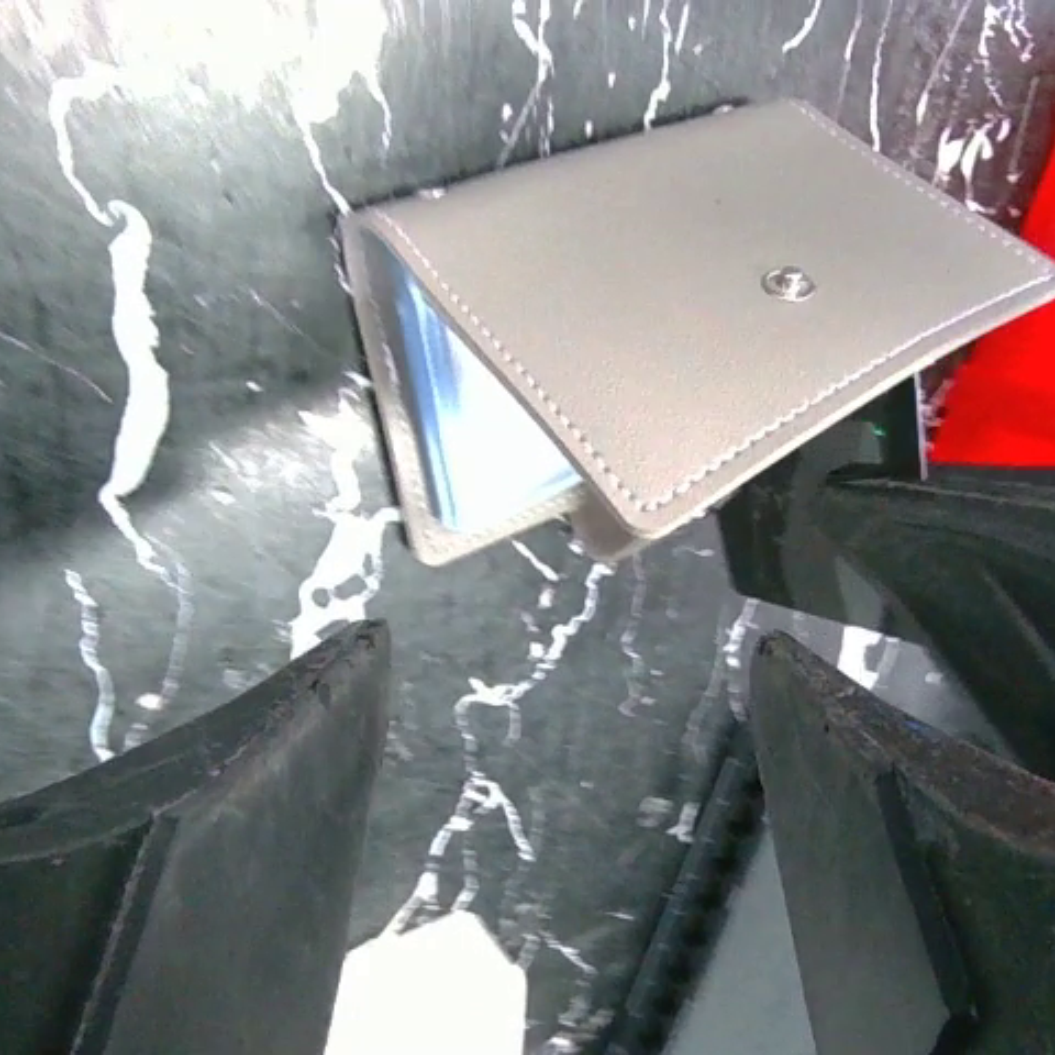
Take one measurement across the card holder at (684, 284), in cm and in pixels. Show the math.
Physical size ≈ 12.5 cm
Edges: (380, 414), (1011, 237)
Apparent size = √((1011 - 380)² + (414 - 237)²) = 655 px
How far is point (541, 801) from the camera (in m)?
0.264
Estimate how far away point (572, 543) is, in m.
0.234
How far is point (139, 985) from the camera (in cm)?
6.7
